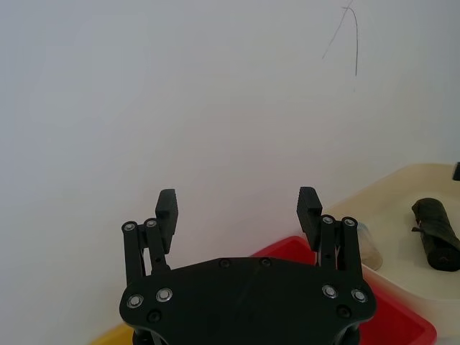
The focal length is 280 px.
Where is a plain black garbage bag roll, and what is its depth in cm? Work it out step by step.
Position in the image: (435, 233)
Edge pixels: (421, 243), (452, 228)
Apparent span = √((452 - 421)² + (243 - 228)²) = 34 px
Actual span ≈ 5.7 cm
Distance = focal length × actual span / apparent span = 280 × 5.7 / 34 = 46.9 cm
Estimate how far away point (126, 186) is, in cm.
35.0
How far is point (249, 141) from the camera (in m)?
0.43
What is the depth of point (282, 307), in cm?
10.8
